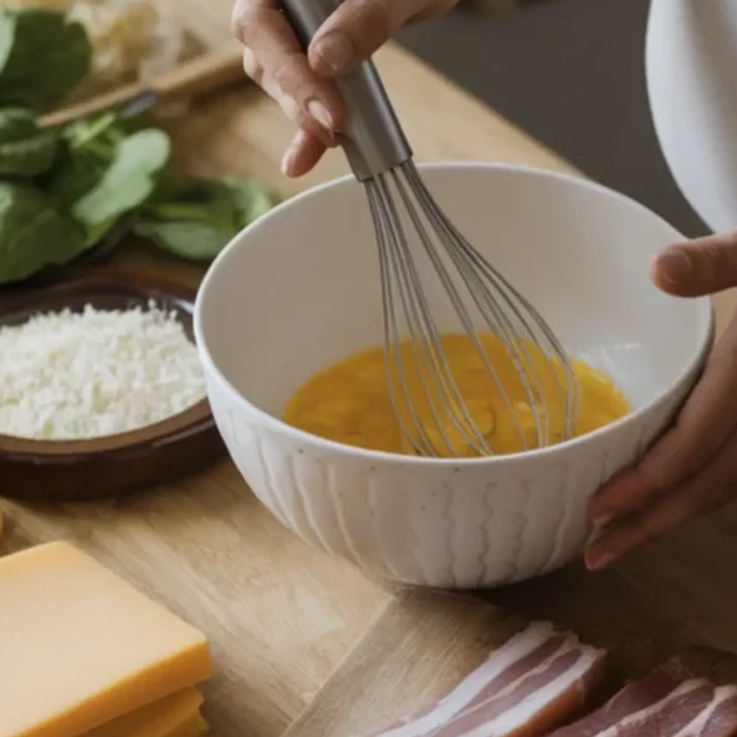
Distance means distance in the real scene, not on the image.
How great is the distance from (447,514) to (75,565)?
189 millimetres

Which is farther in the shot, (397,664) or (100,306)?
(100,306)

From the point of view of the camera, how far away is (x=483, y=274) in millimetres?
1153

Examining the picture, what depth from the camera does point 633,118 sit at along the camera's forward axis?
6.79ft

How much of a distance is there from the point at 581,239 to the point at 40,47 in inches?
16.1

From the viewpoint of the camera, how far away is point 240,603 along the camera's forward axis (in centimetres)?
108

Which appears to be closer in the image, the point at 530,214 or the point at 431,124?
the point at 530,214

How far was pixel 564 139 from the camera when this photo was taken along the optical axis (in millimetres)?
2054

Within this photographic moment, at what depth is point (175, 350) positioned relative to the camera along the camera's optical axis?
46.5 inches

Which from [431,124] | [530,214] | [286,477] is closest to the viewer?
[286,477]

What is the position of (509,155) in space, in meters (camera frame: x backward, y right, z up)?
(-1.38, 0.09, 0.14)

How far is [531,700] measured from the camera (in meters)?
0.96

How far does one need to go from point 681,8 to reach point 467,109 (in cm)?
25

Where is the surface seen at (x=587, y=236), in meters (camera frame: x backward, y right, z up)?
(-1.17, 0.12, 0.07)

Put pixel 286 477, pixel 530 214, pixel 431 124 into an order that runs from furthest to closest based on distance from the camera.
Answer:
pixel 431 124, pixel 530 214, pixel 286 477

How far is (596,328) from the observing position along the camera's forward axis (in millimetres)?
1175

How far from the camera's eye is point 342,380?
3.65 feet

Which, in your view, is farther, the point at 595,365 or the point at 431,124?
the point at 431,124

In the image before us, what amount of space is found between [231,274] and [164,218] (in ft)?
0.75

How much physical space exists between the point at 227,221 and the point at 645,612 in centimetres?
40

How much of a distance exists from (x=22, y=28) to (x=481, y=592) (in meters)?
0.52

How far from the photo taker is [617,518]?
3.32 feet

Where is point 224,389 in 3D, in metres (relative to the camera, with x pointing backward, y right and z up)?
(-1.00, -0.07, -0.01)
